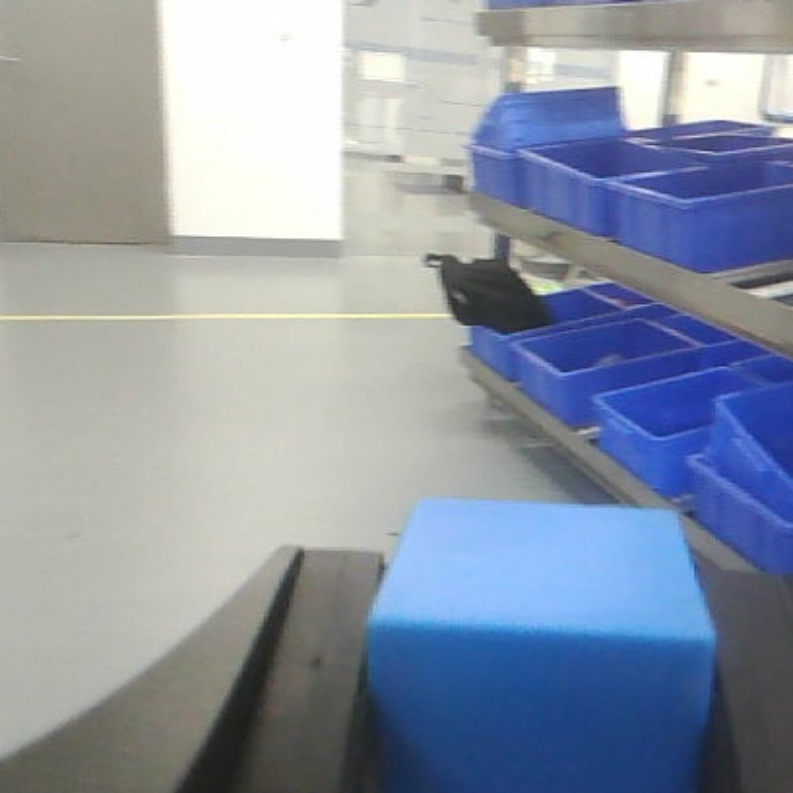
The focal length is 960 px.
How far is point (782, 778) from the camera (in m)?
0.08
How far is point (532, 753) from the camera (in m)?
0.10
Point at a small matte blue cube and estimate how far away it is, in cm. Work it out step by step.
Pixel: (543, 631)
Opposite edges: (375, 700), (706, 717)
Apparent size = √((706 - 375)² + (717 - 700)²) = 331 px
Real size ≈ 3.2 cm
Distance from the camera = focal length · real size / apparent size = 960 · 3.2 / 331 = 9.3 cm
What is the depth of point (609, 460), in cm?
240.5
